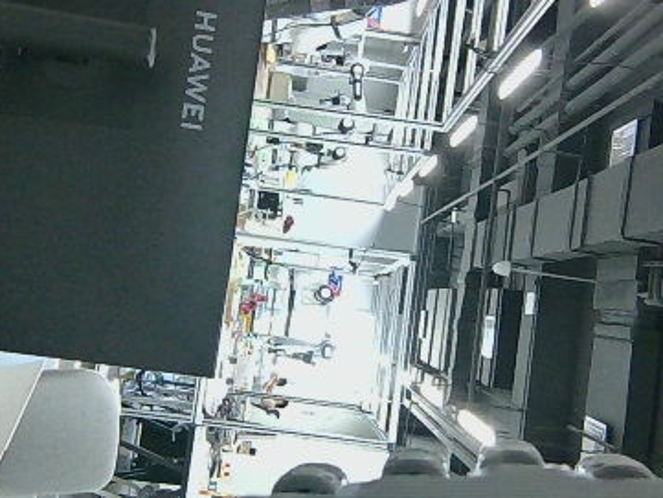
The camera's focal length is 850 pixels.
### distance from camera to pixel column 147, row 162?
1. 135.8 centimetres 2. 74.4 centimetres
2

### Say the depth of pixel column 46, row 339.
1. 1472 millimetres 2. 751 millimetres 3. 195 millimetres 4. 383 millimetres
2

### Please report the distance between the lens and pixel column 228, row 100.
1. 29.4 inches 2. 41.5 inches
1

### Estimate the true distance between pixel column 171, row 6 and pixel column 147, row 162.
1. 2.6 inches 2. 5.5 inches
2

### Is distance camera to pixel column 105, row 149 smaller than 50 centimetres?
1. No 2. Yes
1

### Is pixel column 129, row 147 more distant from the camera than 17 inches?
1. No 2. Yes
2

